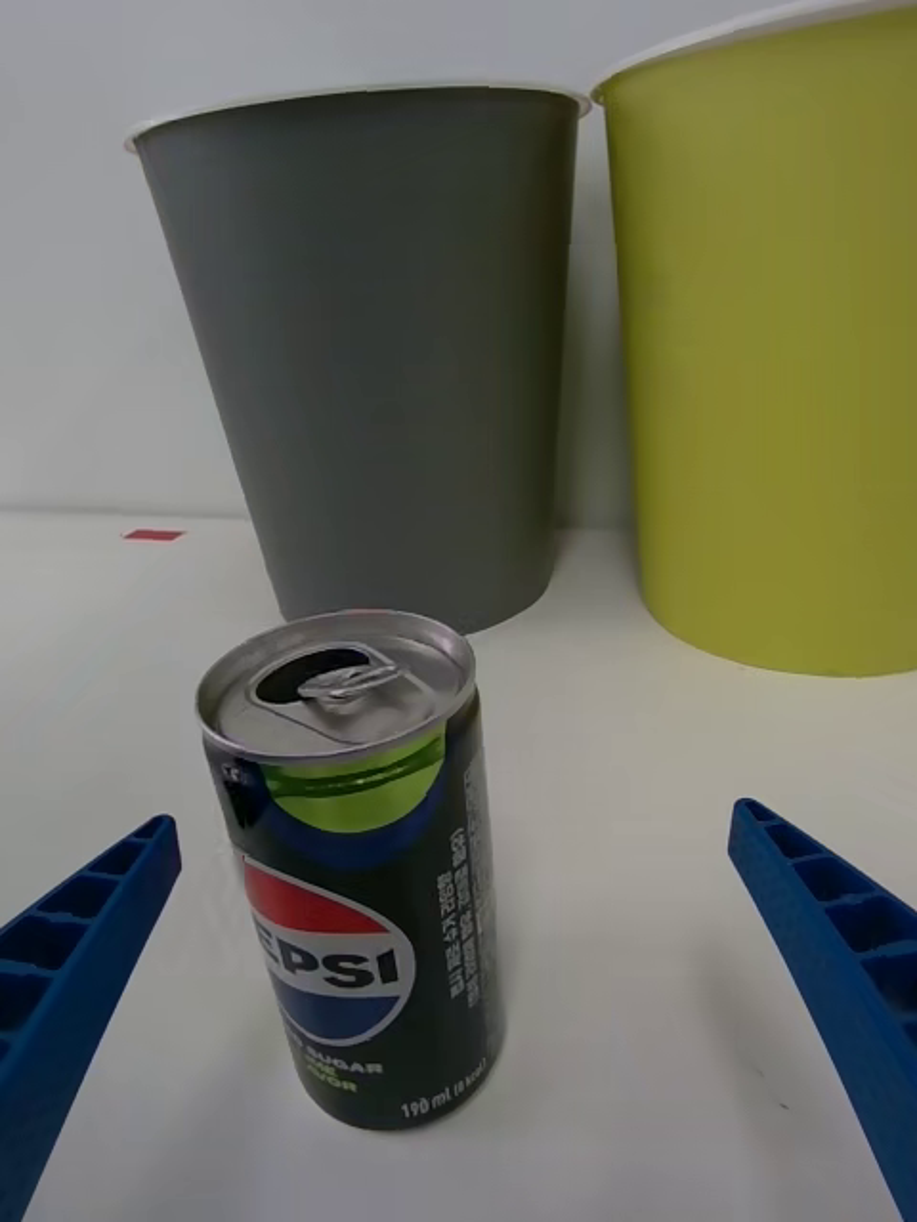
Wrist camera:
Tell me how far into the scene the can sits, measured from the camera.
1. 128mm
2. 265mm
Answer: 1.
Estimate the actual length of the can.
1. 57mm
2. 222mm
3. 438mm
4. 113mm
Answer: 4.
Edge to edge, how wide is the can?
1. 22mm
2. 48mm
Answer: 2.
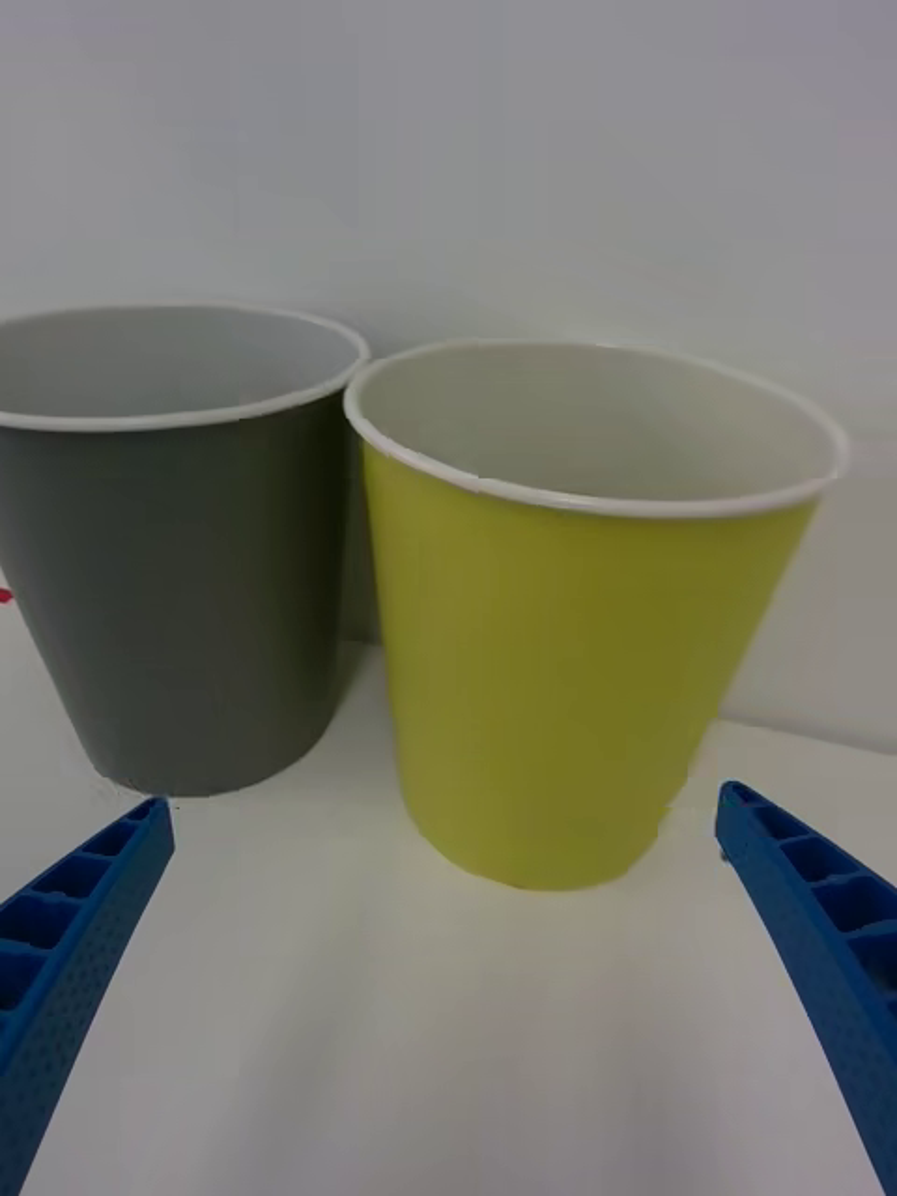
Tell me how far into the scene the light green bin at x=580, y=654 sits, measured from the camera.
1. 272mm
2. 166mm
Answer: 1.
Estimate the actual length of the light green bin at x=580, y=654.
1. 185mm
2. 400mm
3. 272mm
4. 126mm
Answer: 3.
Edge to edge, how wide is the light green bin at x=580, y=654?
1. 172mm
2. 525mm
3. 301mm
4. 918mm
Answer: 1.
